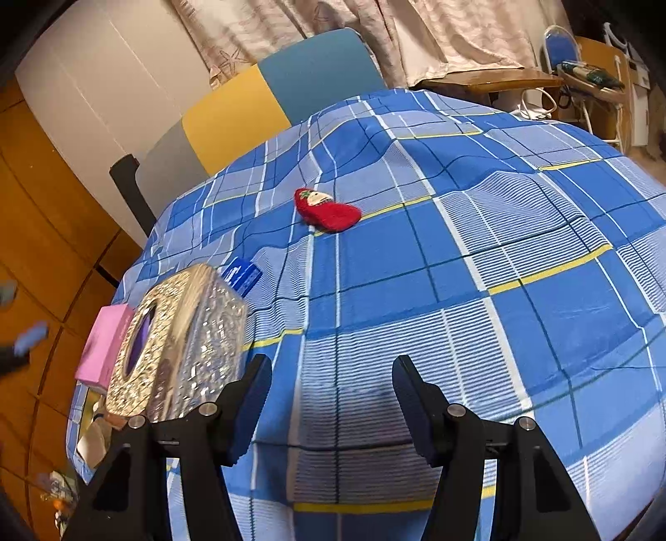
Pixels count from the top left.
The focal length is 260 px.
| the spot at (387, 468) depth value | 5.6 inches |
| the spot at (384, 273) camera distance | 10.0 inches |
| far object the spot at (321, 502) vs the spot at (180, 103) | the spot at (180, 103) |
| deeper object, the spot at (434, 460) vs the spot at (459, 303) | the spot at (459, 303) |
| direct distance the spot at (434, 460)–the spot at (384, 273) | 8.2 inches |
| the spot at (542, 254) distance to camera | 7.0 inches |
